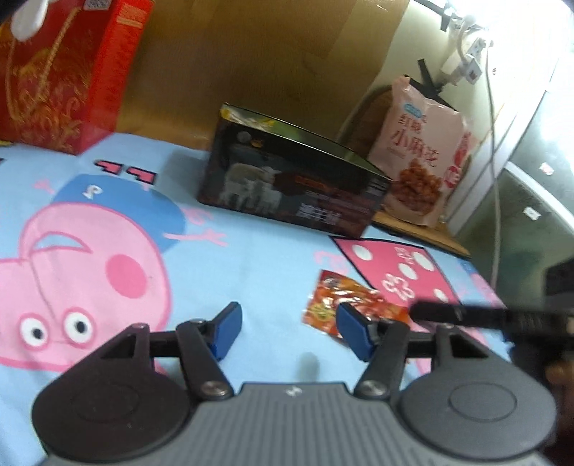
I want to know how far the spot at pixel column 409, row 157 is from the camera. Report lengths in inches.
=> 15.5 in from the camera.
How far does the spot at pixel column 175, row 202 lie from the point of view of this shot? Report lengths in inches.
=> That's 8.8 in.
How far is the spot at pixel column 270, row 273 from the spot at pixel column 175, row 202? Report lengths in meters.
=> I'd say 0.108 m.
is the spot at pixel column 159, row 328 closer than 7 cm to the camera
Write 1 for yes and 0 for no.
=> 0
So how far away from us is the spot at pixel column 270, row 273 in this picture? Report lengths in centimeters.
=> Approximately 20.6 cm.
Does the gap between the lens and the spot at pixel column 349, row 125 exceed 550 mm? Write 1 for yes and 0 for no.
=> 0
